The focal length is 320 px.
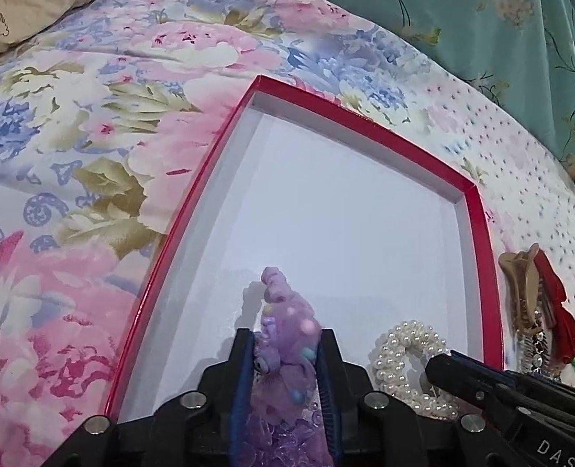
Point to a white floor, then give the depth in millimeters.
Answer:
[378,240], 213 millimeters

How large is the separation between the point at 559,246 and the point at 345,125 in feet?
1.238

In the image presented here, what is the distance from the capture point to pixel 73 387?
10.4 centimetres

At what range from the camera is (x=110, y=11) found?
10.29 inches

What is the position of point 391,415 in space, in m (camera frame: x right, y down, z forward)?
(0.026, 0.044, 0.068)

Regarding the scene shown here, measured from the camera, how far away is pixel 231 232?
175 mm

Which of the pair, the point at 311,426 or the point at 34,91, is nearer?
the point at 311,426

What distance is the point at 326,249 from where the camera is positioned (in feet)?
0.632

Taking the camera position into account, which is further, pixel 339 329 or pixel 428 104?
pixel 428 104

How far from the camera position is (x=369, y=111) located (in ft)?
0.982

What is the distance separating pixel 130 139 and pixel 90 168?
0.114 feet

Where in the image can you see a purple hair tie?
[289,331]

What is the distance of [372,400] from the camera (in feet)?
0.244

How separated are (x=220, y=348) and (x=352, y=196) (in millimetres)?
139

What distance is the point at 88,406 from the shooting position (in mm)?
103

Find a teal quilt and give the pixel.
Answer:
(509, 17)

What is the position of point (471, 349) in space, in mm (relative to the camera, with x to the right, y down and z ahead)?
(132, 80, 192)

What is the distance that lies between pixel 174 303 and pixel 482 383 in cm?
16.1

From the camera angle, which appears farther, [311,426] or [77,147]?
[77,147]

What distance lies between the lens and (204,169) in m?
0.158
